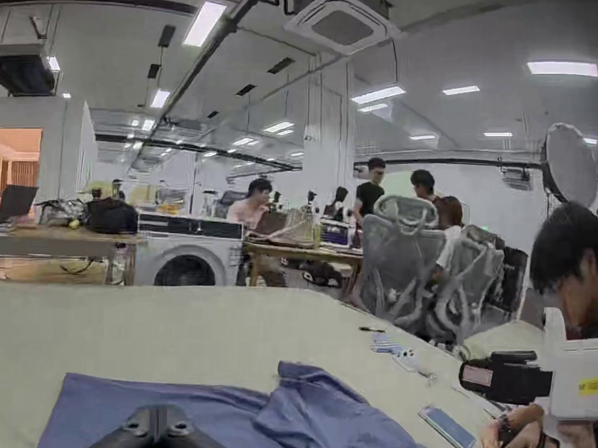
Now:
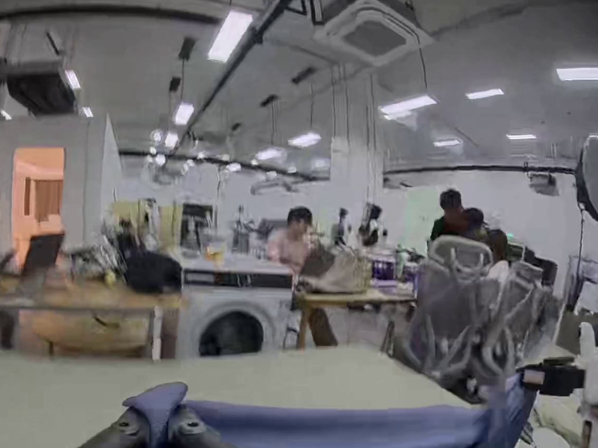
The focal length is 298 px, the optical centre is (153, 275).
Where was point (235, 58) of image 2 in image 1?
[209, 46]
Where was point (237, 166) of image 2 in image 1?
[213, 153]
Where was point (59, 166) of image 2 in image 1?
[36, 148]
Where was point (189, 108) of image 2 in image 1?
[166, 94]
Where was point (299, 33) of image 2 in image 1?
[271, 23]
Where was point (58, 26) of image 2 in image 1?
[42, 12]
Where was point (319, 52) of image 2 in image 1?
[291, 41]
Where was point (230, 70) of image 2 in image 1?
[205, 57]
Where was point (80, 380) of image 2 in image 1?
[41, 292]
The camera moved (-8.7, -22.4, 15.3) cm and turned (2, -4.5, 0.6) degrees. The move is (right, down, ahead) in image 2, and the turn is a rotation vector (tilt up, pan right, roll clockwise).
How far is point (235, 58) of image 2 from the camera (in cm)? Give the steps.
Same point in image 1: (209, 46)
Lens distortion: too large to triangulate
Depth by eye ≈ 371.1 cm
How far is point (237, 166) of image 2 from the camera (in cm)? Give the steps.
Same point in image 1: (213, 153)
Lens distortion: too large to triangulate
Depth by eye ≈ 794.9 cm
